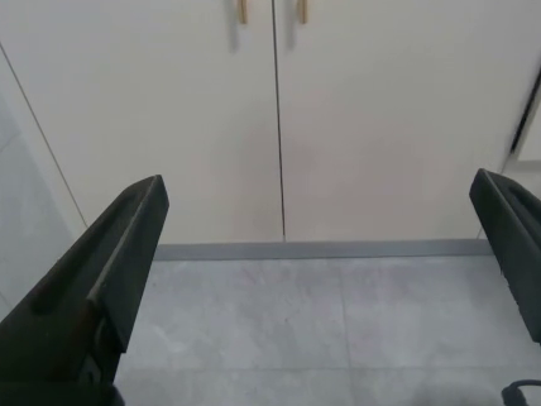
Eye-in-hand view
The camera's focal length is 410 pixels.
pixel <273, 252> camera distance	39.8 inches
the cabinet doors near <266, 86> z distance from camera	26.3 inches
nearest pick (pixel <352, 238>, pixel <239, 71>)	Pixel <239, 71>
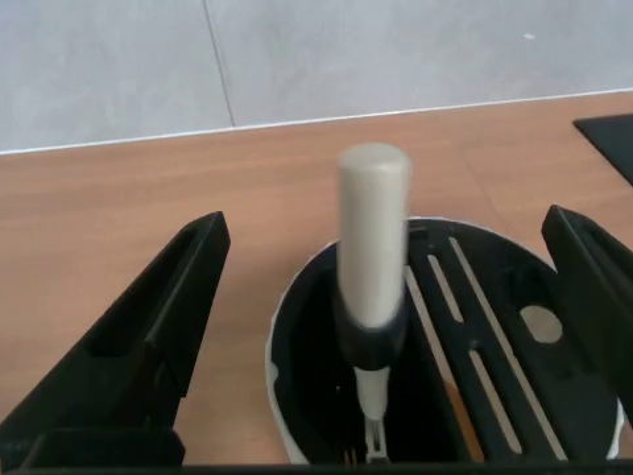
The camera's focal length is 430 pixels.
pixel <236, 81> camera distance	25.4 inches
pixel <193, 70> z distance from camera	24.6 inches
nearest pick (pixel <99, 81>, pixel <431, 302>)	Pixel <431, 302>
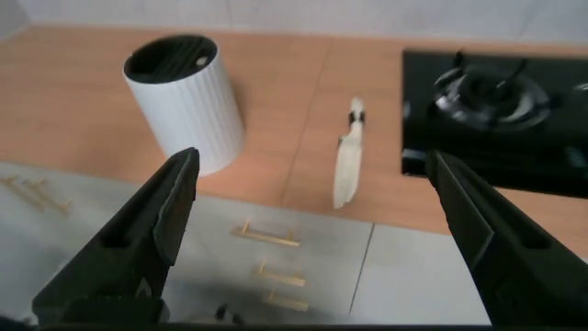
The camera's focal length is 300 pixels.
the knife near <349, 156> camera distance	22.0 inches
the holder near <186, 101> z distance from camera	17.2 inches
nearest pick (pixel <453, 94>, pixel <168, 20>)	Pixel <453, 94>
